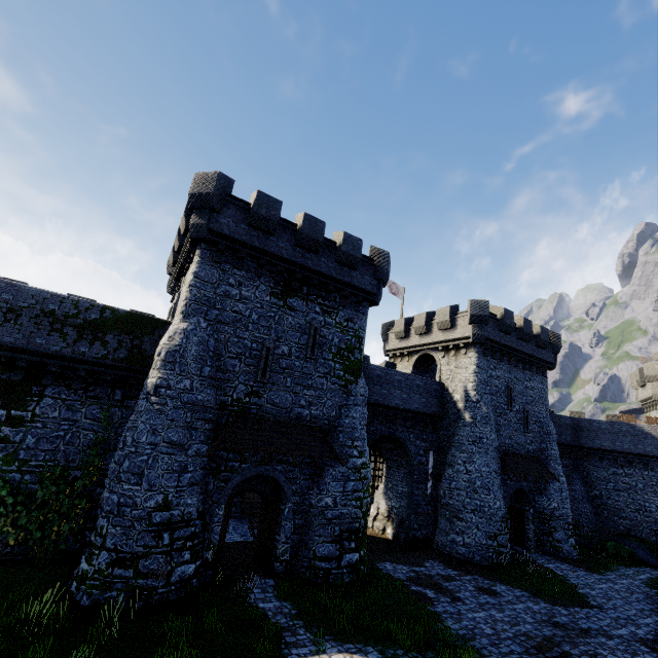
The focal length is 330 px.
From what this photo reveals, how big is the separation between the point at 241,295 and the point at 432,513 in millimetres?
20520

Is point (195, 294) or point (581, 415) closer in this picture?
point (195, 294)

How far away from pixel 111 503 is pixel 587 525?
35.3 m

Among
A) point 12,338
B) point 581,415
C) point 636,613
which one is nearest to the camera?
point 12,338

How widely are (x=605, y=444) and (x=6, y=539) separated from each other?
40.9 meters

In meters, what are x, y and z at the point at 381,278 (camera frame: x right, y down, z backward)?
(3.11, -2.99, -19.34)

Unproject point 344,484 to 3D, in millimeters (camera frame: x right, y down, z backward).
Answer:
(777, 7597, -16047)

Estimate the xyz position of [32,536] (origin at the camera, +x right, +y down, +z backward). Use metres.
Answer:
(-11.61, 8.11, -12.88)

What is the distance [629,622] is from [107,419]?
82.1 ft

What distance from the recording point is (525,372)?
27.0 m

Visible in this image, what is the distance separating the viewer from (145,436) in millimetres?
12148

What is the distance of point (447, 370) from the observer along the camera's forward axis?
85.3ft

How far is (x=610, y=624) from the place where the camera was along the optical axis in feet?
46.9

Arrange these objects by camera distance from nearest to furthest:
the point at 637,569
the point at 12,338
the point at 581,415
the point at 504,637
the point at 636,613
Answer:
1. the point at 504,637
2. the point at 12,338
3. the point at 636,613
4. the point at 637,569
5. the point at 581,415

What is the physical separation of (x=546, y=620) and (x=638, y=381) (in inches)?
1289

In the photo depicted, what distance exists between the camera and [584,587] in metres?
18.2

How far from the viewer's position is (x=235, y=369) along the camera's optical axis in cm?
1493

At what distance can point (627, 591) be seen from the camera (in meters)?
18.4

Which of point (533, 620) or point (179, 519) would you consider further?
point (533, 620)

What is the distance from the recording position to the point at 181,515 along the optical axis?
39.8ft

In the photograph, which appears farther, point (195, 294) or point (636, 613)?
point (636, 613)

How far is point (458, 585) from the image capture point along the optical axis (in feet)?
52.9

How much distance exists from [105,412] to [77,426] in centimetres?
108
